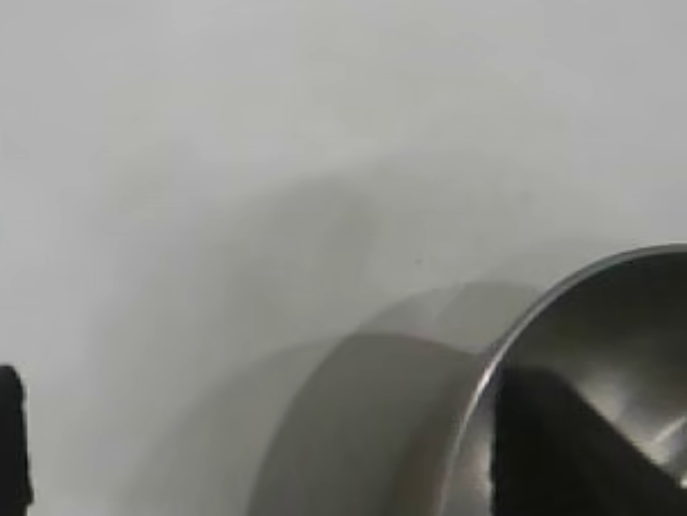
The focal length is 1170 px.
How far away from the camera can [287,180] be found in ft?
1.353

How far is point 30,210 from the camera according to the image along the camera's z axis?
14.30 inches

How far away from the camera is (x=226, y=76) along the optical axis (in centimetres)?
41.1

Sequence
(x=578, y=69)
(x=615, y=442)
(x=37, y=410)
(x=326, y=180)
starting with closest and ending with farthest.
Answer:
1. (x=615, y=442)
2. (x=37, y=410)
3. (x=326, y=180)
4. (x=578, y=69)

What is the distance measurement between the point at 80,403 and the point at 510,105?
214 mm

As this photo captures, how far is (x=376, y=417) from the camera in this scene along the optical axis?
40.5cm

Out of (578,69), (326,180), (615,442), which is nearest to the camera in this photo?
(615,442)

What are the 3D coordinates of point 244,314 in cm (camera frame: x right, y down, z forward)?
(-3.3, 1.9, 39.0)

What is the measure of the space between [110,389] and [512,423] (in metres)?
0.264

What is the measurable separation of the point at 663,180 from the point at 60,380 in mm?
268

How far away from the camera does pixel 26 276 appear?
35.7 cm

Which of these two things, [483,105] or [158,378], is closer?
[158,378]

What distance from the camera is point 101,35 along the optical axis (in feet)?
1.284

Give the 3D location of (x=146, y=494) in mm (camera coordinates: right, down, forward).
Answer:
(-60, 72, 359)

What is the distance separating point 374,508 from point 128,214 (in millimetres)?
126

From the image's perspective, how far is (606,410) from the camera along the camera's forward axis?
0.399 m

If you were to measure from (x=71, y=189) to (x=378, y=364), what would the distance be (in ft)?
0.399

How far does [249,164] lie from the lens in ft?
1.333

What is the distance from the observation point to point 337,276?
0.412 metres

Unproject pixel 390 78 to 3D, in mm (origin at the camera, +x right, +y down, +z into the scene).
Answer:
(18, -69, 446)

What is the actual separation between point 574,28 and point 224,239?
19.5 cm

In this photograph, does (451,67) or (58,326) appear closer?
(58,326)

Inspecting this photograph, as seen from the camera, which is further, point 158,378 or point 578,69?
point 578,69
